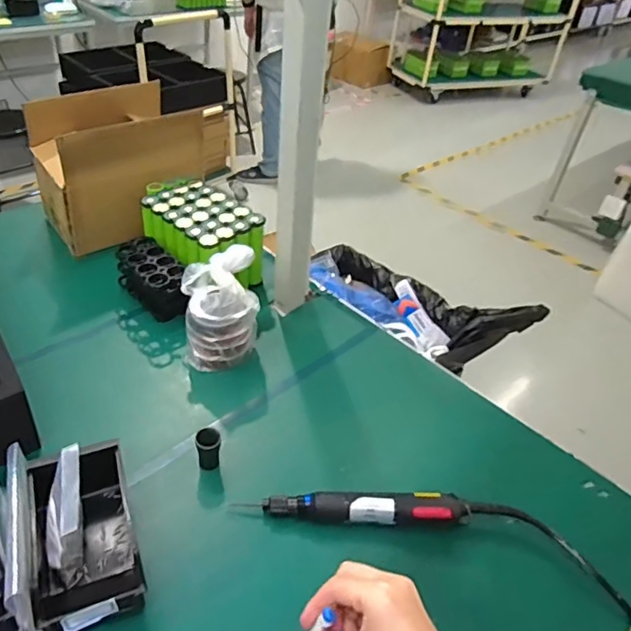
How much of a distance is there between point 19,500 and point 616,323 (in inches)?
100.43

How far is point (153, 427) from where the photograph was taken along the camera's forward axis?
745 mm

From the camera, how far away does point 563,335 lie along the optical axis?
2701mm

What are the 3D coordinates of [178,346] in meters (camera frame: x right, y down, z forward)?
(-0.231, 0.051, 0.862)

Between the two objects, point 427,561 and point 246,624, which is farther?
point 427,561

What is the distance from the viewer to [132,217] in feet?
3.419

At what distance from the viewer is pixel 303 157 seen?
0.764 metres

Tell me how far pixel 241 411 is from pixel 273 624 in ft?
0.956

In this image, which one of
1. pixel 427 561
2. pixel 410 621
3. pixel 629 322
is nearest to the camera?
pixel 410 621

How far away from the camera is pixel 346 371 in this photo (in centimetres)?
85.6

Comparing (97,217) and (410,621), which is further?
(97,217)

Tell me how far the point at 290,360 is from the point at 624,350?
2.151 metres

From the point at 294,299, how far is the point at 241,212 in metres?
0.185

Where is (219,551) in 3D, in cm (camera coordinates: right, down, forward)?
(-11.5, 27.6, 62.6)

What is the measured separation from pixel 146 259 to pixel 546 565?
70.8 centimetres

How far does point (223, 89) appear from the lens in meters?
2.647

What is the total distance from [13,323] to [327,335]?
0.555 meters

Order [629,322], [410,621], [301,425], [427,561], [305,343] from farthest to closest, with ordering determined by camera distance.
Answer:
1. [629,322]
2. [305,343]
3. [301,425]
4. [427,561]
5. [410,621]

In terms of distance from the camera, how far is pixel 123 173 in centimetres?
98.8

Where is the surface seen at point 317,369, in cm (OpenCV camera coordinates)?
(0.0, 8.6, 85.5)

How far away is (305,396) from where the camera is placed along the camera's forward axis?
80.4cm

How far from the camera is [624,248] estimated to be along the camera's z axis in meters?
2.325

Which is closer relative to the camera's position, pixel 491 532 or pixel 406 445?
pixel 491 532
